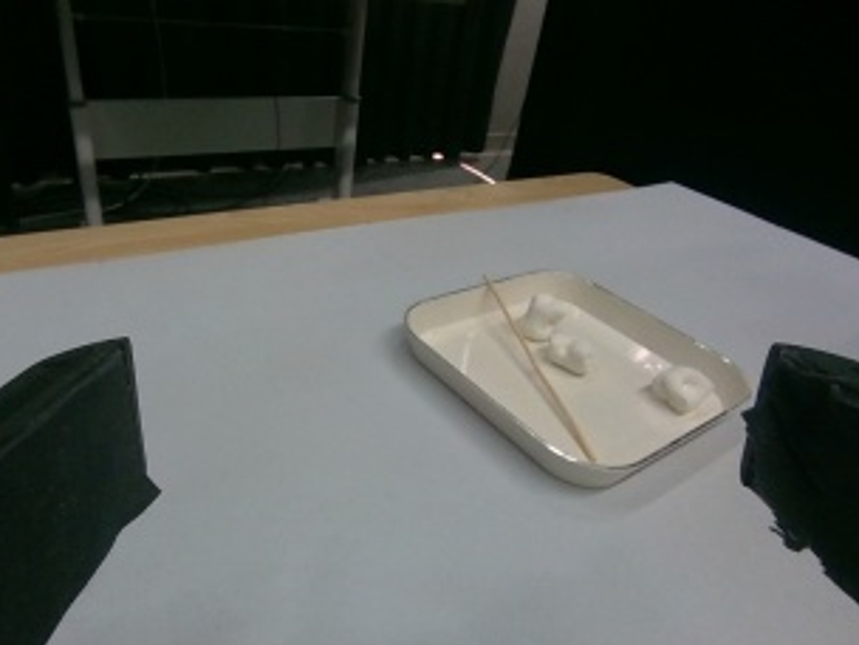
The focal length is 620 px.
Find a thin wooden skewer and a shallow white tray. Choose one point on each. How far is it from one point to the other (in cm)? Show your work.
Thin wooden skewer: at (566, 414), depth ≈ 30.9 cm
Shallow white tray: at (464, 346), depth ≈ 35.5 cm
Offset in the image plane ≈ 5.6 cm
Depth offset = 35.5 - 30.9 = 4.6 cm
Distance = √(offset in the image plane² + depth offset²) = √(5.6² + 4.6²) = 7.2 cm
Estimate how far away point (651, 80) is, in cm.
114.8
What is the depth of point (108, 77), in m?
1.623
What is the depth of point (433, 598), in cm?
21.7
